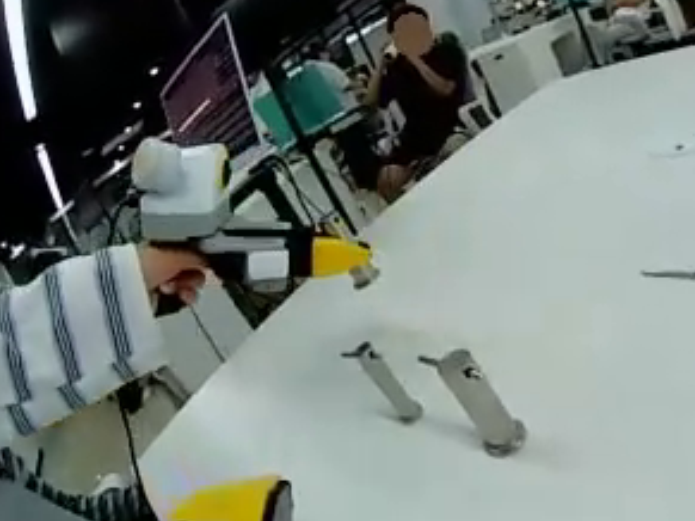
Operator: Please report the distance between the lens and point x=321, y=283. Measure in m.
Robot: About 0.691 metres.
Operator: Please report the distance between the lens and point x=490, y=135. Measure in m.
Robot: About 0.919 metres.
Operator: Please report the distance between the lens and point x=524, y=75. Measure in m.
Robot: About 3.216 metres.
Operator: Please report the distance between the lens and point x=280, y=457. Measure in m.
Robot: About 0.388 metres.
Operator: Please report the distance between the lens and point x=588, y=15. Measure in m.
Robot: About 3.502 metres.
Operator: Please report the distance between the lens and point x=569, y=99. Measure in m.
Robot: About 0.872 metres.
